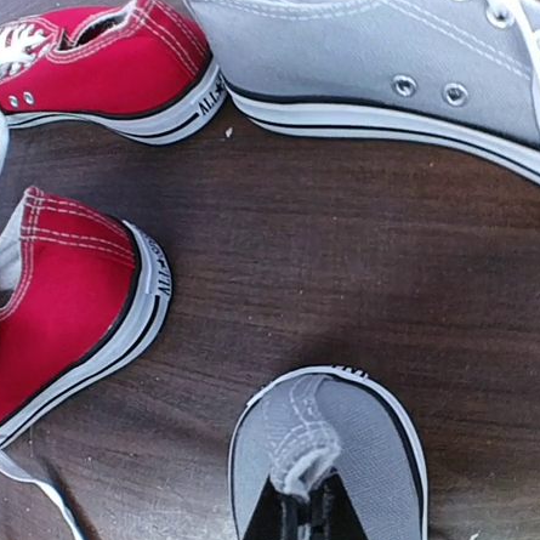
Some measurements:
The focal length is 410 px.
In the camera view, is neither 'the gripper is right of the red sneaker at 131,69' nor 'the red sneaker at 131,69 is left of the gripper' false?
yes
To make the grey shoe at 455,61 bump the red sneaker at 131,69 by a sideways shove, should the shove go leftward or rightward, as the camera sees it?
leftward
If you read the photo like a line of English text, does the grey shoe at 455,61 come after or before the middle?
after
